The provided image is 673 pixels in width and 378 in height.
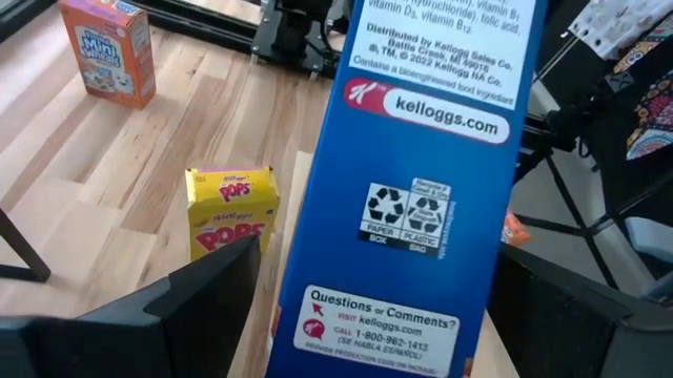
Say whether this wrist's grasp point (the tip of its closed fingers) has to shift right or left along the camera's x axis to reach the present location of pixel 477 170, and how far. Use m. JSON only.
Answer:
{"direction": "right", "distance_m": 0.020}

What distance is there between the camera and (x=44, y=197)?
346 mm

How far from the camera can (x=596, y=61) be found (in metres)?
2.632

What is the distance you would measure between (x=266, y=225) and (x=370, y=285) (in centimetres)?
25.0

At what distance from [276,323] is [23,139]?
46.4 centimetres

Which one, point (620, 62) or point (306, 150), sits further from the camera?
point (620, 62)

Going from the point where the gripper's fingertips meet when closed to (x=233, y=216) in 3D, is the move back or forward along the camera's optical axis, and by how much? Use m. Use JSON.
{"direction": "forward", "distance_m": 0.176}

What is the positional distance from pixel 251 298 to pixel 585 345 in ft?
0.263

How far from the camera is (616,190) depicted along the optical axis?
2236mm

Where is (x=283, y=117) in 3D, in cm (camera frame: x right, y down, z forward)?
(-8.7, -11.8, 53.6)

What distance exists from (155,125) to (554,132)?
2.554 feet

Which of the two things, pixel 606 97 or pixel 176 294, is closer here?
pixel 176 294

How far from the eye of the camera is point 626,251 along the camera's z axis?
2098 millimetres

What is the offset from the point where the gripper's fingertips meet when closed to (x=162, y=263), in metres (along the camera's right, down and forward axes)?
(-0.190, 0.054, 0.236)

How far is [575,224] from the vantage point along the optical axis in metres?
2.151

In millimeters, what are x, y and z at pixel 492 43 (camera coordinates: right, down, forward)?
(33, -32, 73)

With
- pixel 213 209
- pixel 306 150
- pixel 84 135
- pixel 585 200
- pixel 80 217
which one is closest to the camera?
pixel 213 209

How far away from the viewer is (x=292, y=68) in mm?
620

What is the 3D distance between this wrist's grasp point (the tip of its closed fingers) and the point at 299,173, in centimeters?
37.3

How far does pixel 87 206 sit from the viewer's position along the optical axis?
0.355 m

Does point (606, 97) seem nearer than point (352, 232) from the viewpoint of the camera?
No

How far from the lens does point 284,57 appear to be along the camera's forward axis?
59.5cm

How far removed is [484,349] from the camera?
0.401 metres

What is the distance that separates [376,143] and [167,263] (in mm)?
341

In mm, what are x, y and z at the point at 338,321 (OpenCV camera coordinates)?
(0, 27, 71)

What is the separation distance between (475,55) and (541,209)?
2.403 m

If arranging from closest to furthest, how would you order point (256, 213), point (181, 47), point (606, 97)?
point (256, 213), point (181, 47), point (606, 97)
